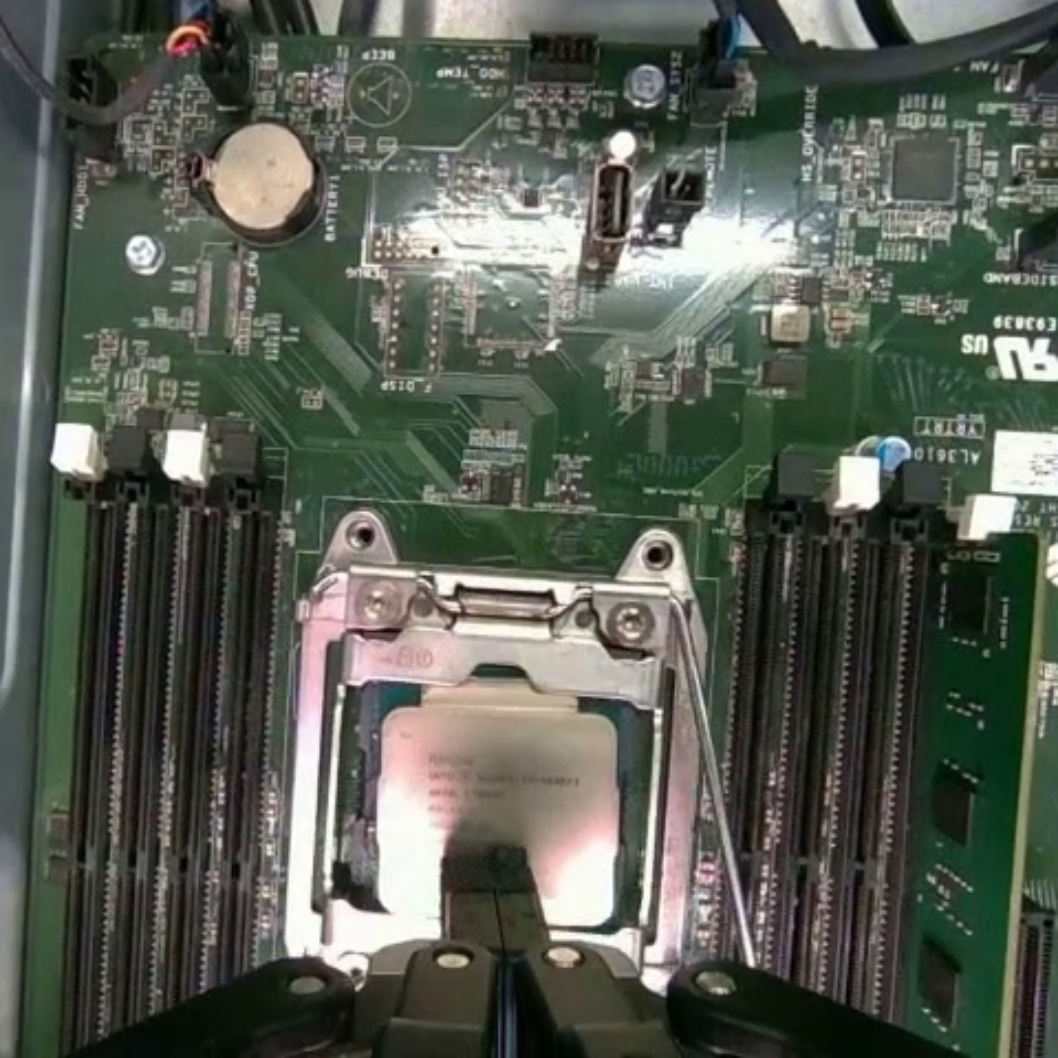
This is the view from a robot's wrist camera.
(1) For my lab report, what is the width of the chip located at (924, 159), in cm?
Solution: About 1.2 cm
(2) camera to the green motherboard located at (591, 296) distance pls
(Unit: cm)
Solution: About 16.4 cm
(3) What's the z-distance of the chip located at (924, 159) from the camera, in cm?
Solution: About 16.0 cm
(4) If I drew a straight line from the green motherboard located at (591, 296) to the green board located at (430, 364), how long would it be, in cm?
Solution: About 3.3 cm
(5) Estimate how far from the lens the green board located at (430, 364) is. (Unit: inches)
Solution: About 6.6 in
